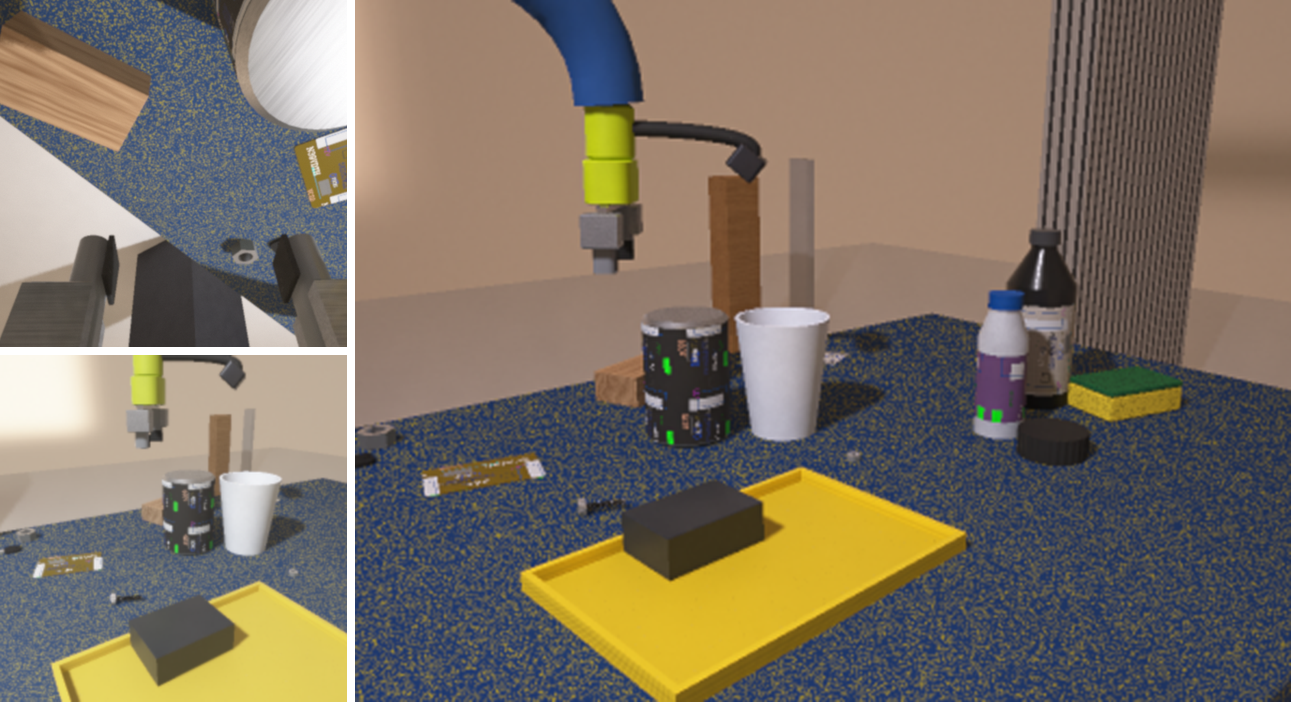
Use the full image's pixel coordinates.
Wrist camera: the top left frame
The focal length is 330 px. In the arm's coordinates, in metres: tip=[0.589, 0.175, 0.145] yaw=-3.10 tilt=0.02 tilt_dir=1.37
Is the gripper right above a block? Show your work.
Block: pixel (66, 82)
Where the gripper would land: (186, 85)
Gap right in the image ≈ -0.077 m
Gap up in the image ≈ 0.018 m
Image right, in the arm's axes = (cos(yaw), sin(yaw)) = (cos(-3.10), sin(-3.10)) = (-0.999, -0.042)
Image up, in the arm's axes = (-sin(yaw), cos(yaw)) = (0.042, -0.999)
Move = gap right × image right + gap up × image up = -0.077 × (-0.999, -0.042) + 0.018 × (0.042, -0.999) = (0.078, -0.015) m
New position = tip + move = (0.589, 0.175) + (0.078, -0.015) = (0.667, 0.160) m
Distance to move = √(0.078² + (-0.015)²) = 0.079 m
Lined up (within 0.02 m)? 0.079 ≥ 0.02, so no
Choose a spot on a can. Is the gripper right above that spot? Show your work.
Can: pixel (330, 25)
Where the gripper would land: (186, 85)
Gap right in the image ≈ 0.042 m
Gap up in the image ≈ 0.077 m
Image right, in the arm's axes = (cos(yaw), sin(yaw)) = (cos(-3.10), sin(-3.10)) = (-0.999, -0.042)
Image up, in the arm's axes = (-sin(yaw), cos(yaw)) = (0.042, -0.999)
Move = gap right × image right + gap up × image up = 0.042 × (-0.999, -0.042) + 0.077 × (0.042, -0.999) = (-0.039, -0.079) m
New position = tip + move = (0.589, 0.175) + (-0.039, -0.079) = (0.550, 0.096) m
Distance to move = √((-0.039)² + (-0.079)²) = 0.088 m
Lined up (within 0.02 m)? 0.088 ≥ 0.02, so no
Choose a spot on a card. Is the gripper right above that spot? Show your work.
Card: pixel (334, 166)
Where the gripper would land: (186, 85)
Gap right in the image ≈ 0.134 m
Gap up in the image ≈ -0.077 m
Image right, in the arm's axes = (cos(yaw), sin(yaw)) = (cos(-3.10), sin(-3.10)) = (-0.999, -0.042)
Image up, in the arm's axes = (-sin(yaw), cos(yaw)) = (0.042, -0.999)
Move = gap right × image right + gap up × image up = 0.134 × (-0.999, -0.042) + (-0.077) × (0.042, -0.999) = (-0.137, 0.071) m
New position = tip + move = (0.589, 0.175) + (-0.137, 0.071) = (0.452, 0.246) m
Distance to move = √((-0.137)² + 0.071²) = 0.154 m
Lined up (within 0.02 m)? 0.154 ≥ 0.02, so no
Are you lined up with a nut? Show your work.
Nut: pixel (244, 248)
Where the gripper would land: (186, 85)
Gap right in the image ≈ 0.066 m
Gap up in the image ≈ -0.183 m
Image right, in the arm's axes = (cos(yaw), sin(yaw)) = (cos(-3.10), sin(-3.10)) = (-0.999, -0.042)
Image up, in the arm's axes = (-sin(yaw), cos(yaw)) = (0.042, -0.999)
Move = gap right × image right + gap up × image up = 0.066 × (-0.999, -0.042) + (-0.183) × (0.042, -0.999) = (-0.074, 0.180) m
New position = tip + move = (0.589, 0.175) + (-0.074, 0.180) = (0.515, 0.355) m
Distance to move = √((-0.074)² + 0.180²) = 0.195 m
Lined up (within 0.02 m)? 0.195 ≥ 0.02, so no
